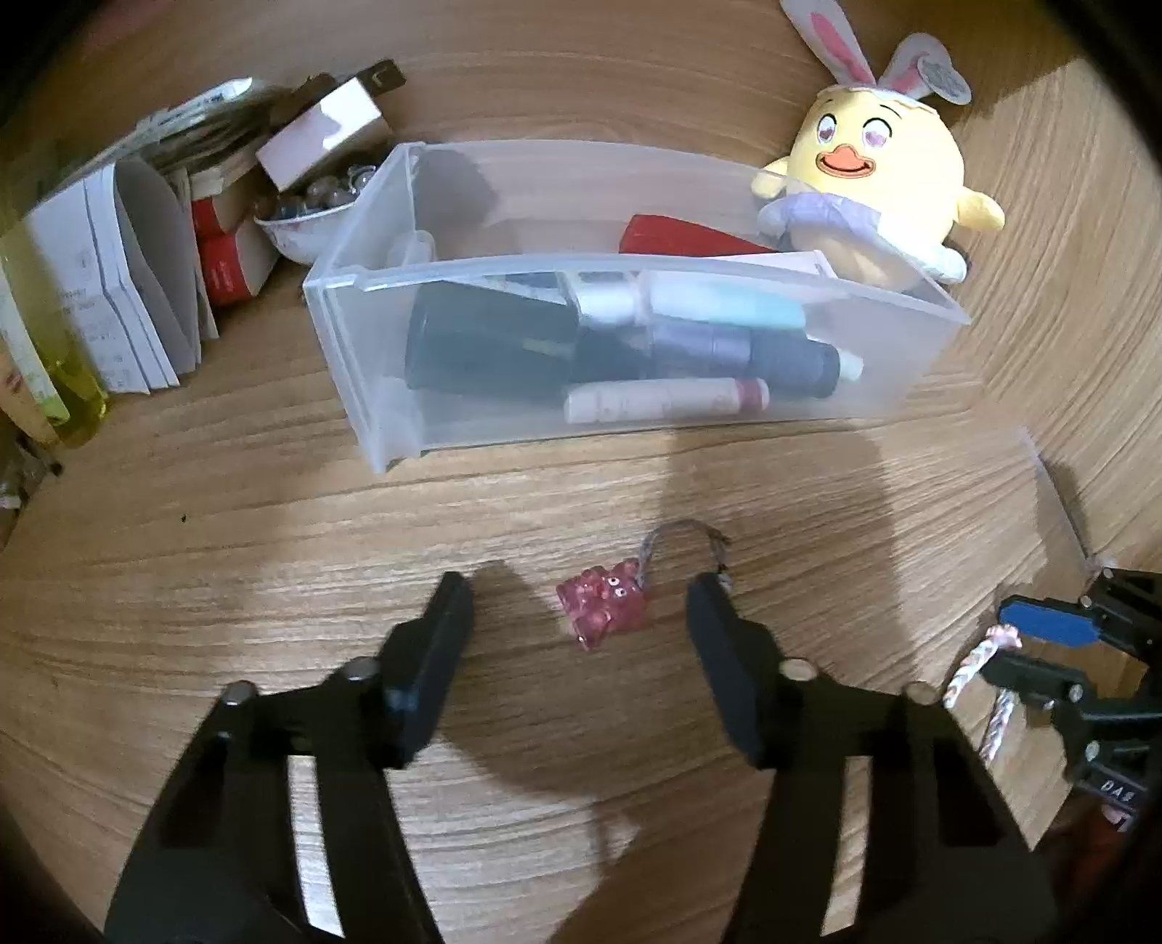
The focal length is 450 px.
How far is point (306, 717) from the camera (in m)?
0.058
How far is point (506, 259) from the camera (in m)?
0.099
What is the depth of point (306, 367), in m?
0.179
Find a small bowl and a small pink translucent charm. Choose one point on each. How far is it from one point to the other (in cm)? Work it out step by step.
Small bowl: pixel (300, 237), depth ≈ 18.5 cm
Small pink translucent charm: pixel (603, 601), depth ≈ 12.4 cm
Gap across the image ≈ 23.0 cm
Depth gap = 18.5 − 12.4 = 6.1 cm
Straight-line distance = √(gap across the image² + depth gap²) = √(23.0² + 6.1²) = 23.8 cm
